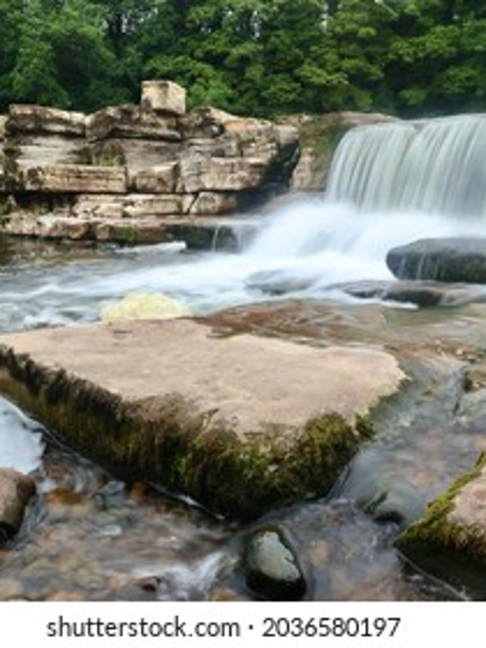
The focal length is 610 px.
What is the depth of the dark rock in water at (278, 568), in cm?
176.7
